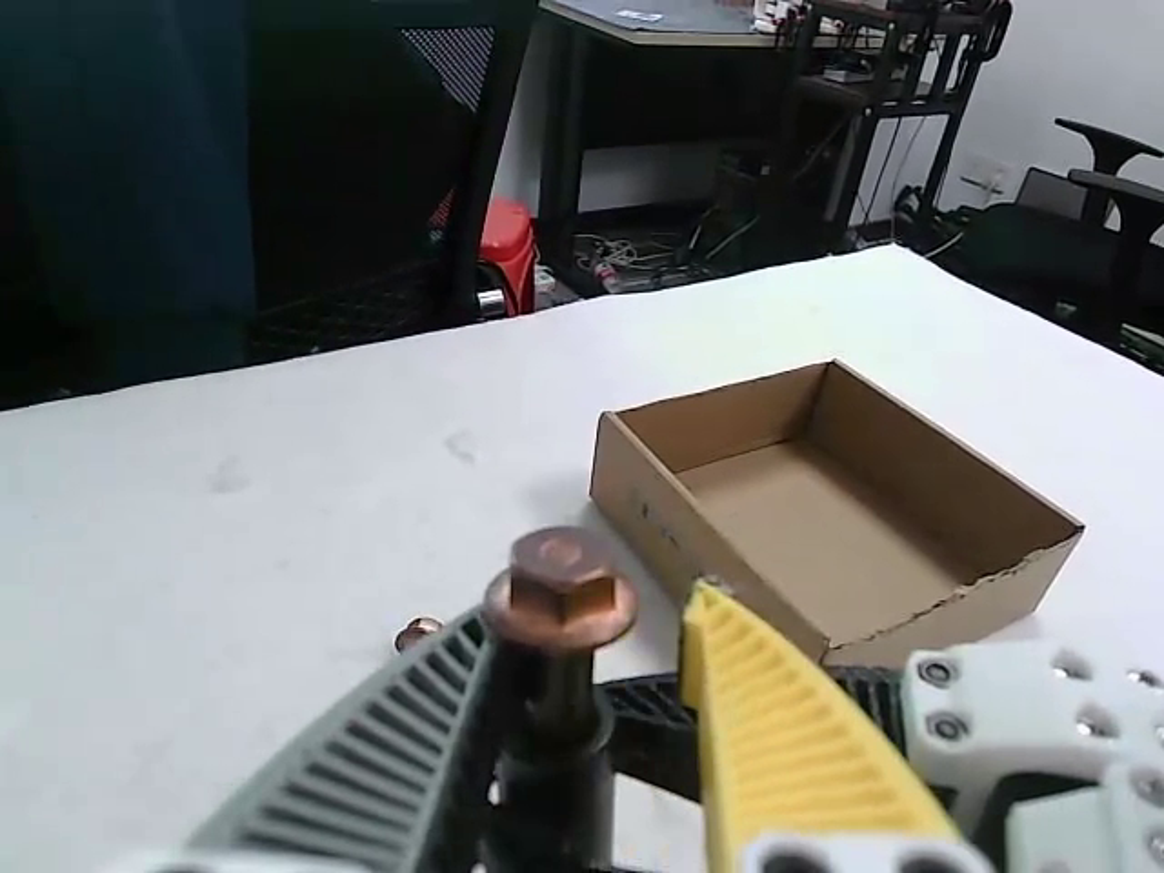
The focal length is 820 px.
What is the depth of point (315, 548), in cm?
38.3
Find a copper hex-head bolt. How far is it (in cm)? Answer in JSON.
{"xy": [559, 599], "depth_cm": 10.8}
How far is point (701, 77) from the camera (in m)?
2.596
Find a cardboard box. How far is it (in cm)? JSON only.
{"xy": [850, 522], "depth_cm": 45.4}
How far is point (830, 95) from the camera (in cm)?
229.3
